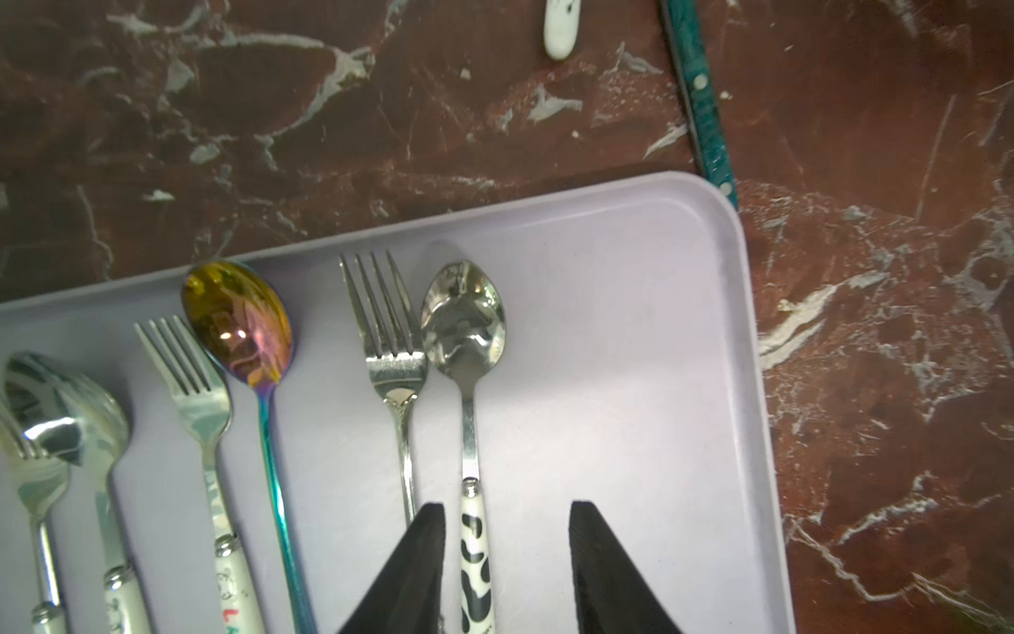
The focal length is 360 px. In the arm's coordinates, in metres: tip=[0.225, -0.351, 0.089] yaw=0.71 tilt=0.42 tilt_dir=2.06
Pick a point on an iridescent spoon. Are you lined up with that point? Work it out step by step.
Iridescent spoon: pixel (234, 309)
Going straight down, the gripper lands at: (491, 419)
Offset right in the image ≈ -0.102 m
Offset up in the image ≈ 0.051 m
Image right, in the arm's axes = (cos(yaw), sin(yaw)) = (cos(0.71), sin(0.71)) = (0.758, 0.652)
Image up, in the arm's axes = (-sin(yaw), cos(yaw)) = (-0.652, 0.758)
Move = offset right × image right + offset up × image up = -0.102 × (0.758, 0.652) + 0.051 × (-0.652, 0.758) = (-0.111, -0.028) m
New position = tip + move = (0.225, -0.351) + (-0.111, -0.028) = (0.114, -0.379) m
Length of the move = √((-0.111)² + (-0.028)²) = 0.114 m
Lined up (within 0.02 m)? 0.114 ≥ 0.02, so no
